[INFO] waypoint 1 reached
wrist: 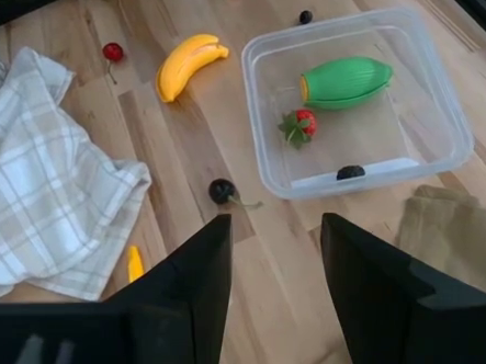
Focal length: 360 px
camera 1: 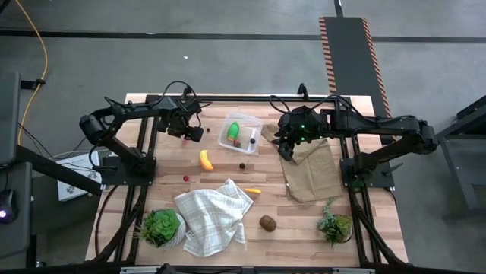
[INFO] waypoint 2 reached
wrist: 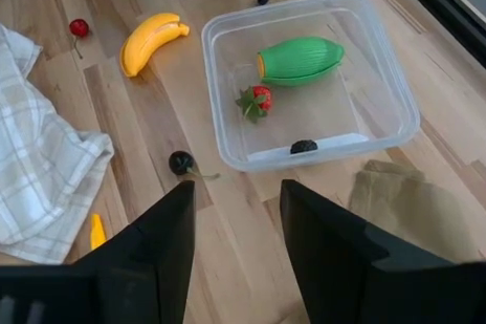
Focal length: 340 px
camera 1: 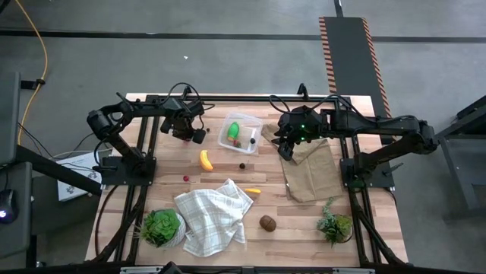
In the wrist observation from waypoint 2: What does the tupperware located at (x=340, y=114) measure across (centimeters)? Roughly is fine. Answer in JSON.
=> {"estimate_cm": 17}
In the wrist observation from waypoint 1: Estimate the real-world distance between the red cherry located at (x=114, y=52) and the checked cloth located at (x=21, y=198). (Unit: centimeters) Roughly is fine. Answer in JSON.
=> {"estimate_cm": 21}
